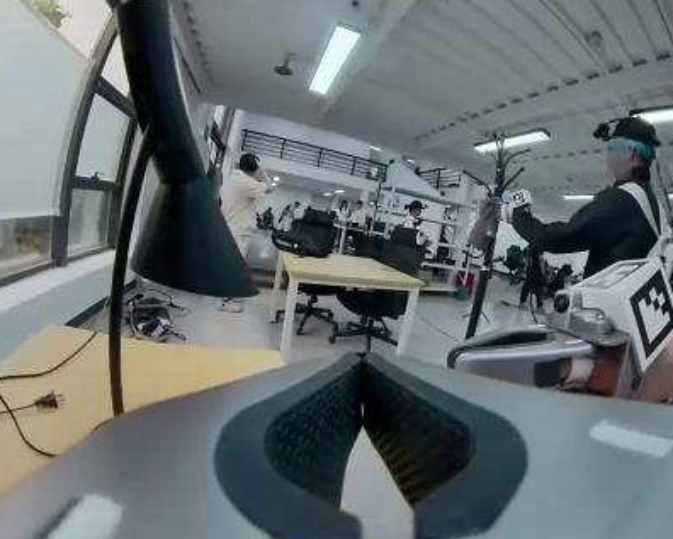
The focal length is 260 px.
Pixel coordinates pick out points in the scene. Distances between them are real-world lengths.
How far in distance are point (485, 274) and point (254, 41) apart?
3152 mm

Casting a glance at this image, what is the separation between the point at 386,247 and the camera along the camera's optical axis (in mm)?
2475

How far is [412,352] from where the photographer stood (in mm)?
2411

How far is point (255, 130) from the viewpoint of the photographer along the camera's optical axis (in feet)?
15.123

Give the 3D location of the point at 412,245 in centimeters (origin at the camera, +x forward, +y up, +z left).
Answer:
(226.8, 20.8, -69.0)

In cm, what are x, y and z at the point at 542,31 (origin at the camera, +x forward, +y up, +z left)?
(109.1, 179.7, -160.6)

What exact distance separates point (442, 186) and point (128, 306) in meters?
5.203

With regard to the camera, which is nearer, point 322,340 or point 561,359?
point 561,359

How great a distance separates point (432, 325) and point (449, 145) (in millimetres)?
3060

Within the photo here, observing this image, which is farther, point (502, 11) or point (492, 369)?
point (502, 11)

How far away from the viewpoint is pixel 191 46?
204.4cm

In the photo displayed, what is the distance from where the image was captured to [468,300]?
4.592 m

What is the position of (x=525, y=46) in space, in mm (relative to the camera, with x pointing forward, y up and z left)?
(1328, 1842, -1608)

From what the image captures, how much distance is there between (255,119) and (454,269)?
193.29 inches

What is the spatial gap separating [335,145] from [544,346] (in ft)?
17.237

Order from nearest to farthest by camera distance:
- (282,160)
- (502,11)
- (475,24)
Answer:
1. (502,11)
2. (475,24)
3. (282,160)

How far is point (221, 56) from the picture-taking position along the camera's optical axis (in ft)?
7.931

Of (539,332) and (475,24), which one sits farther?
(475,24)

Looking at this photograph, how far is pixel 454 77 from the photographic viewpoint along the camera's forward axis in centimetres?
212.2

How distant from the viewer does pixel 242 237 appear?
2.458 metres

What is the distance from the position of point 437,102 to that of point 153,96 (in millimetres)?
3642

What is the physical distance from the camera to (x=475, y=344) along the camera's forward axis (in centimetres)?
20.0

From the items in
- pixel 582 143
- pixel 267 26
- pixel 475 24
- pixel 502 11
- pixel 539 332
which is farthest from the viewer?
pixel 582 143
